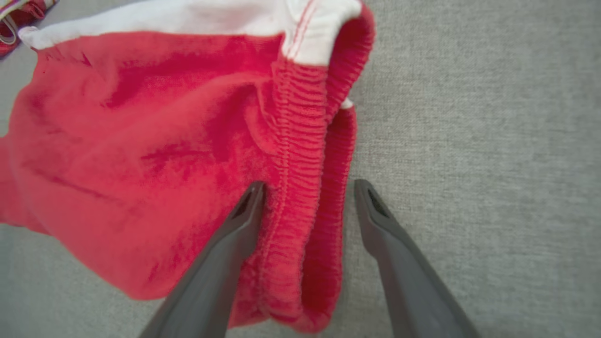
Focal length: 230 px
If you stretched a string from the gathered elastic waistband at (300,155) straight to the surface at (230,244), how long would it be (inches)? 1.5 inches
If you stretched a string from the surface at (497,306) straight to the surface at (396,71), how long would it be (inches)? 4.1 inches
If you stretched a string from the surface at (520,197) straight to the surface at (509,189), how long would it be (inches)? 0.2 inches
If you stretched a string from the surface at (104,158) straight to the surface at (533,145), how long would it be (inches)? 8.1 inches
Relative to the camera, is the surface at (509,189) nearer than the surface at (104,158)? yep
